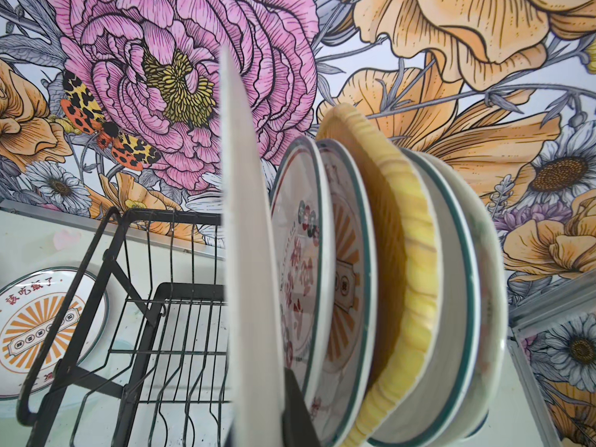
lens-to-pixel (17, 170) distance (cm) = 46.9
estimated depth of pixel (485, 233) (cm) = 13.1
greater camera distance (pixel (523, 239), pixel (17, 34)) = pixel (523, 239)
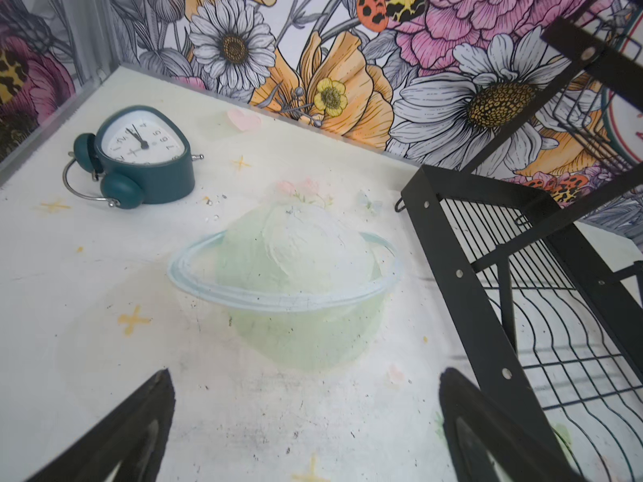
lens-to-pixel (434, 354) distance (cm) = 31.0
estimated depth of pixel (173, 283) (cm) = 24.7
greater camera distance (pixel (177, 146), pixel (167, 400)) = pixel (177, 146)
